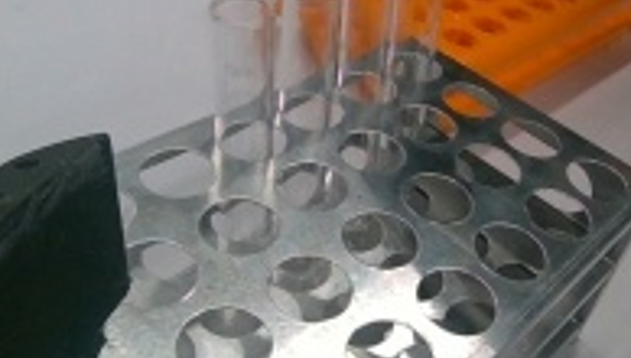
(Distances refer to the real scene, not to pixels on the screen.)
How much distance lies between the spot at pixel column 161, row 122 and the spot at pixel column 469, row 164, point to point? 15.8 centimeters
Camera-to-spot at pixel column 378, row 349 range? 15.1 centimeters
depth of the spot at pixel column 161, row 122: 31.1 centimeters
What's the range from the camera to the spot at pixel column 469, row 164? 19.9 centimeters
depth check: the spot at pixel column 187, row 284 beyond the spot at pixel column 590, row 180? No
